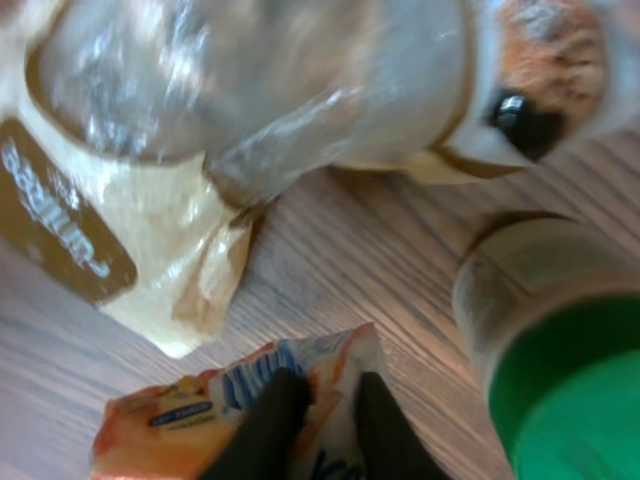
Question: Tell which is farther away: pixel (323, 170) or pixel (59, 150).
Answer: pixel (323, 170)

Question: Which object has the greater depth, pixel (288, 303) or the orange snack packet at (175, 414)?
Answer: pixel (288, 303)

Question: Point to the green-lidded jar, then give the depth in centimeters.
Answer: (602, 387), 10.2 centimetres

